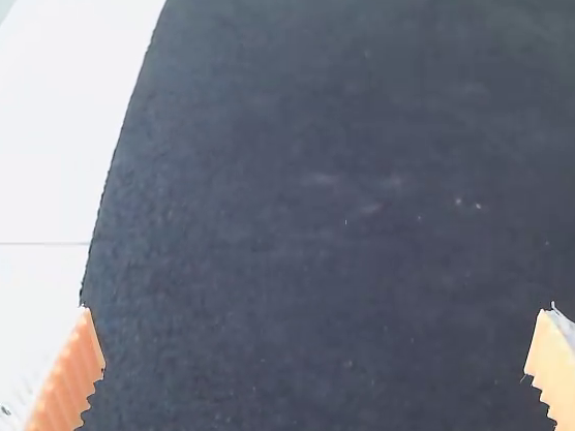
What's the camera's distance to pixel (27, 54)? Answer: 60.7 cm or so.
Find which of pixel (548, 120) and pixel (116, 51) lies farther from the camera. Answer: Pixel (116, 51) sits farther back.
Give the depth of pixel (519, 302) relative to the camera. Answer: The camera is 38.2 cm from pixel (519, 302).
Tell me how far into the scene pixel (512, 405) sits, measured from the camera. Answer: It's roughly 34.1 cm from the lens.
